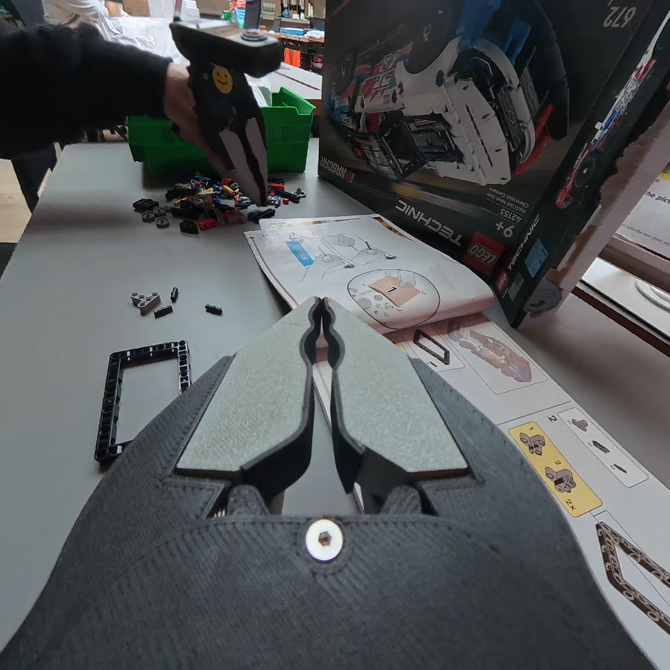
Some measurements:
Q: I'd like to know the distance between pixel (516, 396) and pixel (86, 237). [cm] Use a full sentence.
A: The segment joining pixel (516, 396) and pixel (86, 237) has a length of 48.2 centimeters.
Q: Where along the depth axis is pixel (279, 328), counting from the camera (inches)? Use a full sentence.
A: From the lens, pixel (279, 328) is about 4.3 inches away.
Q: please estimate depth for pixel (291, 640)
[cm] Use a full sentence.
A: In this image, the depth of pixel (291, 640) is roughly 4.1 centimeters.
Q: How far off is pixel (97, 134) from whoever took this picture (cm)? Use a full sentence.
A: The camera is separated from pixel (97, 134) by 60.3 centimeters.
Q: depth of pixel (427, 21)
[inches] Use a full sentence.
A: The distance from the camera to pixel (427, 21) is 12.5 inches.
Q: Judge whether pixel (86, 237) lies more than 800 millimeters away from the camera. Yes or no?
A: No.
